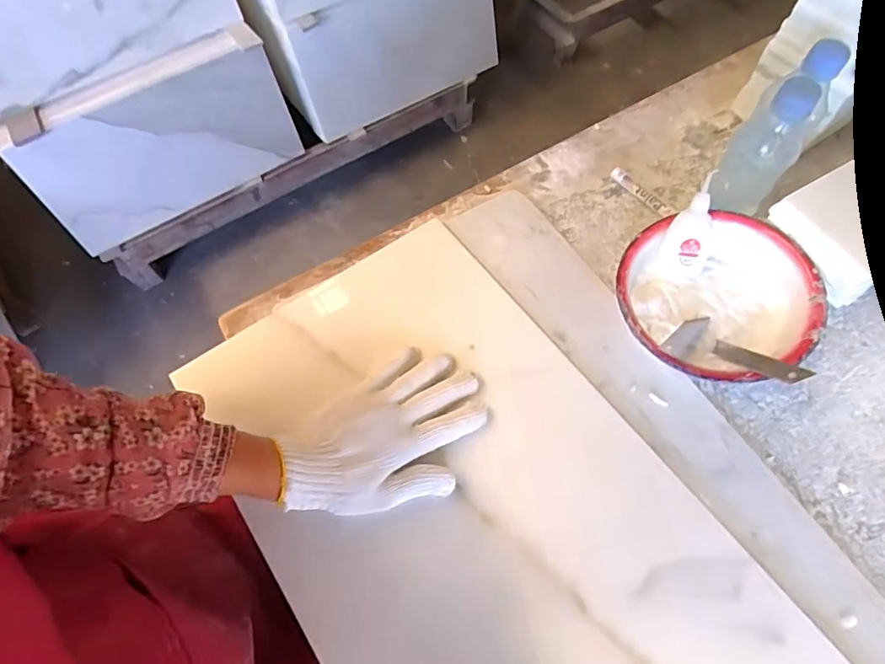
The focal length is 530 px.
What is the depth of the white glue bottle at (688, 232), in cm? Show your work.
Edges: (714, 170), (670, 279)
Real span ~ 11.2 cm
Apparent span = sqrt((714 - 670)**2 + (279 - 170)**2) = 118 px
Distance = focal length * real span / apparent span = 530 * 11.2 / 118 = 50.3 cm
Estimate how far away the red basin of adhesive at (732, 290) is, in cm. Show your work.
Edges: (615, 294), (826, 294)
Real span ~ 19.4 cm
Apparent span = 826 - 615 = 211 px
Distance = focal length * real span / apparent span = 530 * 19.4 / 211 = 48.7 cm
